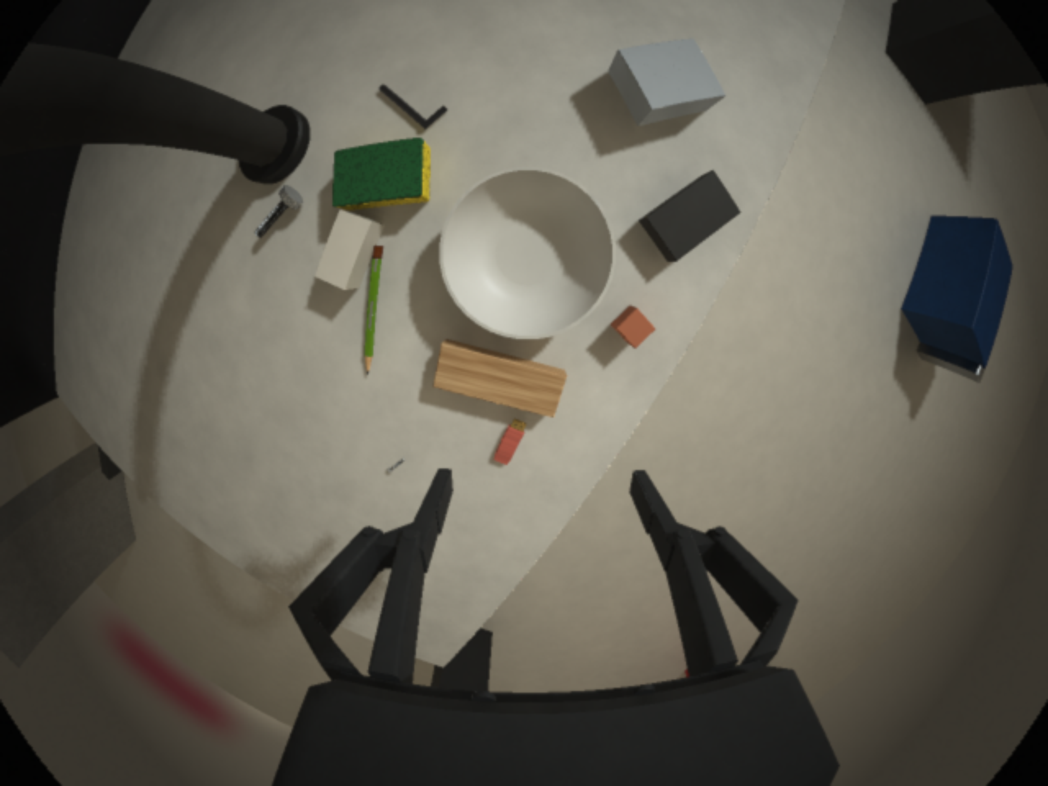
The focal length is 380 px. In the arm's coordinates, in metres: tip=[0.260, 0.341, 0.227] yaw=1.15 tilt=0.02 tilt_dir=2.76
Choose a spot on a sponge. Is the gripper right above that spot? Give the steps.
Sponge: pixel (382, 174)
Where the gripper would land: (533, 370)
Offset right in the image ≈ -0.136 m
Offset up in the image ≈ 0.180 m
Image right, in the arm's axes = (cos(yaw), sin(yaw)) = (cos(1.15), sin(1.15)) = (0.408, 0.913)
Image up, in the arm's axes = (-sin(yaw), cos(yaw)) = (-0.913, 0.408)
Move = offset right × image right + offset up × image up = -0.136 × (0.408, 0.913) + 0.180 × (-0.913, 0.408) = (-0.220, -0.051) m
New position = tip + move = (0.260, 0.341) + (-0.220, -0.051) = (0.040, 0.290) m
Distance to move = √((-0.220)² + (-0.051)²) = 0.226 m
Lined up (within 0.02 m)? 0.226 ≥ 0.02, so no
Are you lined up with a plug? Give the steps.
Plug: pixel (510, 441)
Where the gripper would land: (533, 370)
Offset right in the image ≈ -0.021 m
Offset up in the image ≈ -0.080 m
Image right, in the arm's axes = (cos(yaw), sin(yaw)) = (cos(1.15), sin(1.15)) = (0.408, 0.913)
Image up, in the arm's axes = (-sin(yaw), cos(yaw)) = (-0.913, 0.408)
Move = offset right × image right + offset up × image up = -0.021 × (0.408, 0.913) + (-0.080) × (-0.913, 0.408) = (0.064, -0.052) m
New position = tip + move = (0.260, 0.341) + (0.064, -0.052) = (0.324, 0.289) m
Distance to move = √(0.064² + (-0.052)²) = 0.082 m
Lined up (within 0.02 m)? 0.082 ≥ 0.02, so no
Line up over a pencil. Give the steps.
Pencil: pixel (372, 305)
Where the gripper would land: (533, 370)
Offset right in the image ≈ -0.156 m
Offset up in the image ≈ 0.060 m
Image right, in the arm's axes = (cos(yaw), sin(yaw)) = (cos(1.15), sin(1.15)) = (0.408, 0.913)
Image up, in the arm's axes = (-sin(yaw), cos(yaw)) = (-0.913, 0.408)
Move = offset right × image right + offset up × image up = -0.156 × (0.408, 0.913) + 0.060 × (-0.913, 0.408) = (-0.118, -0.118) m
New position = tip + move = (0.260, 0.341) + (-0.118, -0.118) = (0.142, 0.223) m
Distance to move = √((-0.118)² + (-0.118)²) = 0.167 m
Lined up before the move (within 0.02 m)? 0.167 ≥ 0.02, so no
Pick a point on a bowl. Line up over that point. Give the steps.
Bowl: pixel (528, 252)
Where the gripper would land: (533, 370)
Offset right in the image ≈ -0.007 m
Offset up in the image ≈ 0.106 m
Image right, in the arm's axes = (cos(yaw), sin(yaw)) = (cos(1.15), sin(1.15)) = (0.408, 0.913)
Image up, in the arm's axes = (-sin(yaw), cos(yaw)) = (-0.913, 0.408)
Move = offset right × image right + offset up × image up = -0.007 × (0.408, 0.913) + 0.106 × (-0.913, 0.408) = (-0.100, 0.037) m
New position = tip + move = (0.260, 0.341) + (-0.100, 0.037) = (0.160, 0.378) m
Distance to move = √((-0.100)² + 0.037²) = 0.107 m
Lined up before the move (within 0.02 m)? 0.107 ≥ 0.02, so no
